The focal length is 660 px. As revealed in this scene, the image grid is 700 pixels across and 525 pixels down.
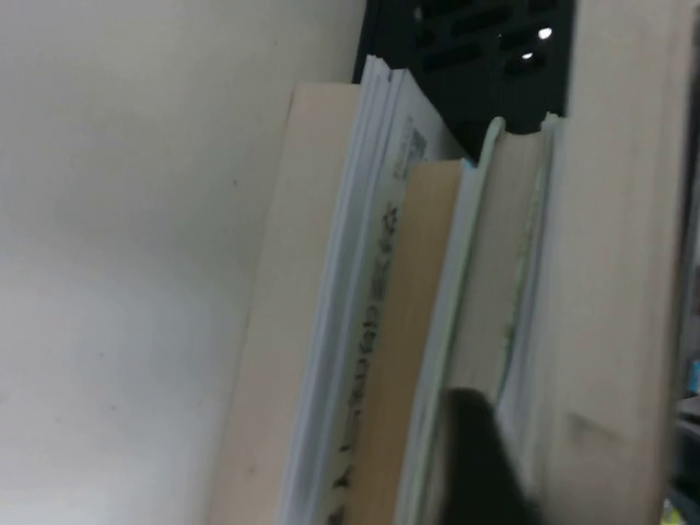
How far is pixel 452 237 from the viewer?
0.24 m

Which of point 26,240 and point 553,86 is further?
point 553,86

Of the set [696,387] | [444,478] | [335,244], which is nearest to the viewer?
[444,478]

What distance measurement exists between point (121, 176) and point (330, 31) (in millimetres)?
126

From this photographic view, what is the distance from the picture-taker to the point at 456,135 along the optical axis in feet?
0.95

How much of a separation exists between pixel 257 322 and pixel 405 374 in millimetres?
58

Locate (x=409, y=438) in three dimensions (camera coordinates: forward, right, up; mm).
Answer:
(240, 23, -61)

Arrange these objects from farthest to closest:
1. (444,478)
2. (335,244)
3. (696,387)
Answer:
(696,387)
(335,244)
(444,478)

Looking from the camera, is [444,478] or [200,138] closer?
[444,478]

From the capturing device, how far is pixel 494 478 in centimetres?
8.2

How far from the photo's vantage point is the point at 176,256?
206mm

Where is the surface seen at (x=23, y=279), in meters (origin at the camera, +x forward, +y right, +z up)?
(0.160, -0.077, -0.002)

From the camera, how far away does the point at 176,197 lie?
0.20 m

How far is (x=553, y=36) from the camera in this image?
0.868 feet

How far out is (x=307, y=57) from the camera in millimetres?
257

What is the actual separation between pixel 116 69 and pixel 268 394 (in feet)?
0.39

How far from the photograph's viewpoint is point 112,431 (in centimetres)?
19.2

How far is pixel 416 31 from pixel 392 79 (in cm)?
7.0

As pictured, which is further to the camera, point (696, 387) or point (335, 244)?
point (696, 387)

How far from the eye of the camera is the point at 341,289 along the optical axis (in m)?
0.23

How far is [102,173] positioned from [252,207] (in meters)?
0.07

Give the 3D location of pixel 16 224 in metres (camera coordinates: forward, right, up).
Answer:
(0.156, -0.077, 0.011)

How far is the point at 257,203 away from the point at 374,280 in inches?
2.01
